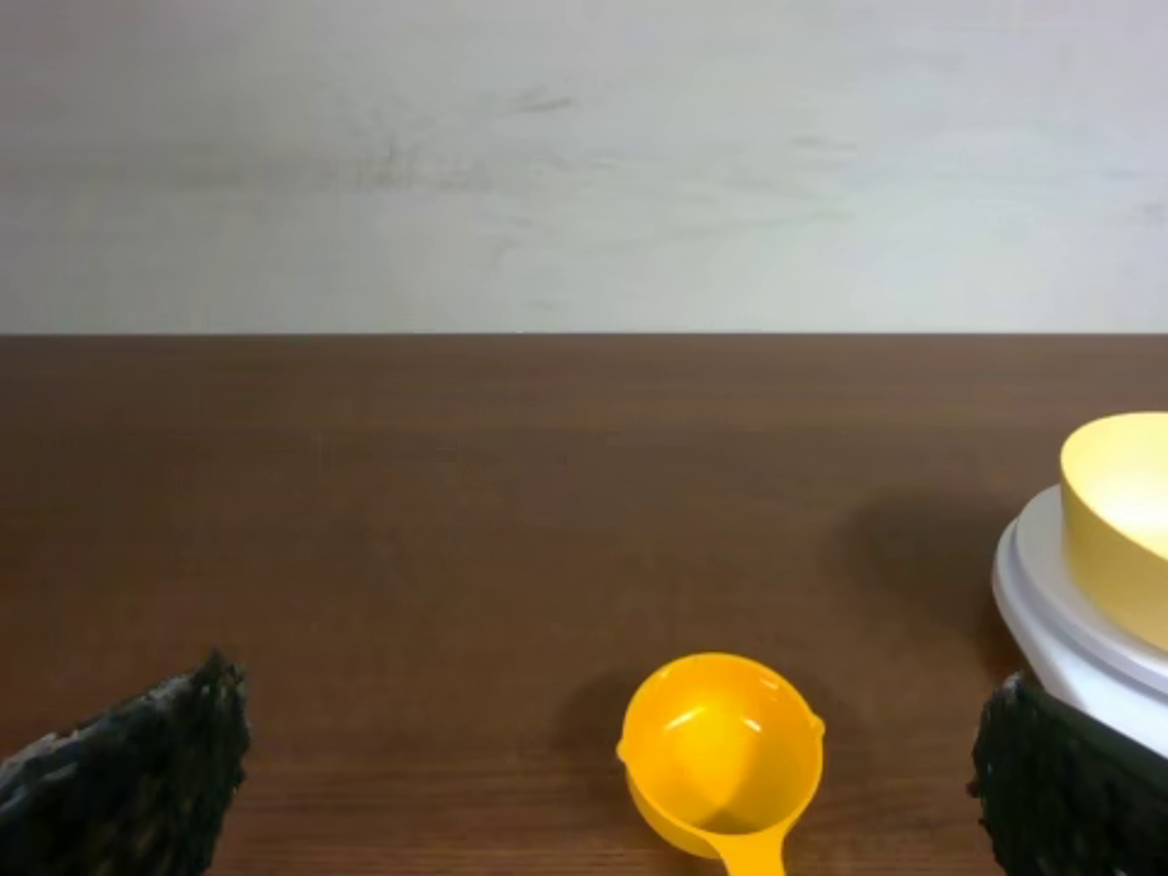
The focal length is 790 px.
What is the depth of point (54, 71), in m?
0.520
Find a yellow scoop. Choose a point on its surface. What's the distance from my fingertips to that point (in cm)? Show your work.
Where the fingertips would meet: pixel (616, 718), depth ≈ 9.5 cm
Yellow scoop: pixel (723, 728), depth ≈ 27.8 cm
Forward = object depth − fingertip depth = 27.8 − 9.5 = 18.3 cm
Right of the fingertips ≈ 3.6 cm
Down from the fingertips ≈ 6.8 cm
Straight-line distance = √(forward² + right² + down²) = √(18.3² + 3.6² + 6.8²) = 19.9 cm
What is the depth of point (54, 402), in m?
0.522
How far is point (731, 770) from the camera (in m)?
0.272
